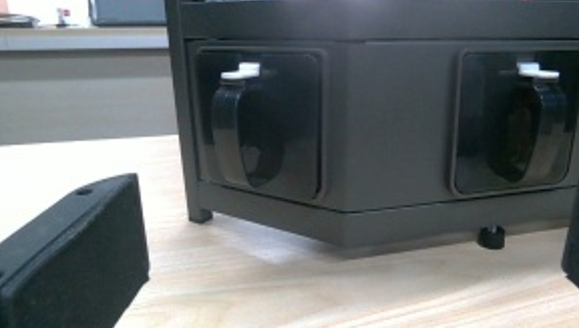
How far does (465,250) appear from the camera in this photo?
0.885 feet

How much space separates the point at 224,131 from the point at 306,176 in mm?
54

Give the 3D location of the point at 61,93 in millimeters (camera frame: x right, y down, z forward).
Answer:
(-742, -230, 1457)

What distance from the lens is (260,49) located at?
0.839 feet

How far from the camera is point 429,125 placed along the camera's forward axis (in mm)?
246

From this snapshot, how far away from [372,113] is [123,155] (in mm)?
345

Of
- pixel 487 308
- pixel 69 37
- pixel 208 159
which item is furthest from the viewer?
pixel 69 37

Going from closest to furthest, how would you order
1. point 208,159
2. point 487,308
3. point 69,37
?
point 487,308 → point 208,159 → point 69,37

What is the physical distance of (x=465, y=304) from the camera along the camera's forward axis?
215 millimetres

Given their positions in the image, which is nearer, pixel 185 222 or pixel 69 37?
pixel 185 222

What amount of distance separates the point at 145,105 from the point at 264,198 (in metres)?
1.39

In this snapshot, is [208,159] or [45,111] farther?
[45,111]

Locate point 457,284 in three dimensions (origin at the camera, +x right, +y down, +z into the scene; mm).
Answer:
(91, 65, 233)

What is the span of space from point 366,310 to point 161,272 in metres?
0.12

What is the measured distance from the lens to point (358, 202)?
0.25 meters

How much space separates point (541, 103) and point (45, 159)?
473 mm

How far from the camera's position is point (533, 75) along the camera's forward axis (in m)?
0.23

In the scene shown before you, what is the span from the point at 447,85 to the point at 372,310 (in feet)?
0.42

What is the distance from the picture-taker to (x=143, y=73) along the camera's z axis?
1.52 m

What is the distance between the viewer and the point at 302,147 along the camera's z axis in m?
0.25

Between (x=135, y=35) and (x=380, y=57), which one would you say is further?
(x=135, y=35)

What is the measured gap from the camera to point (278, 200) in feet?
0.90

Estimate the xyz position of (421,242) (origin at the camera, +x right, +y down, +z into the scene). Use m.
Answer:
(0.086, 0.051, 0.283)
